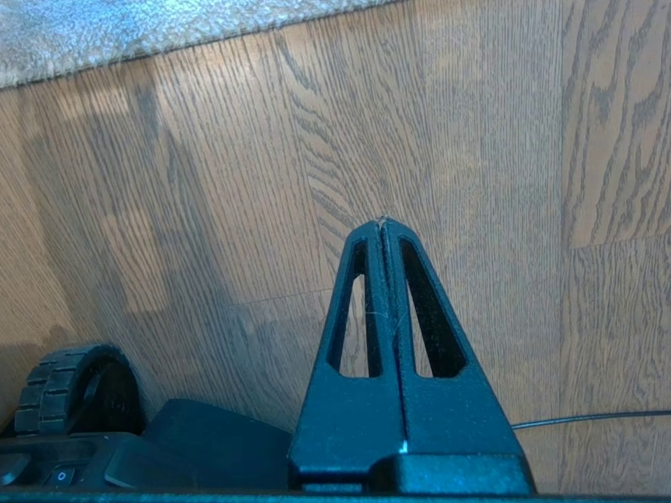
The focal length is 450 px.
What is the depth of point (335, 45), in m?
0.404
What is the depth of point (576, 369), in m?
0.543
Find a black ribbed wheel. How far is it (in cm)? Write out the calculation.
Pixel: (80, 392)
Edge pixels: (21, 391), (137, 388)
Apparent size = sqrt((137 - 21)^2 + (391 - 388)^2) = 116 px
Physical size ≈ 12.3 cm
Depth = focal length * physical size / apparent size = 450 * 12.3 / 116 = 47.7 cm
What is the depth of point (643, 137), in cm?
43.2
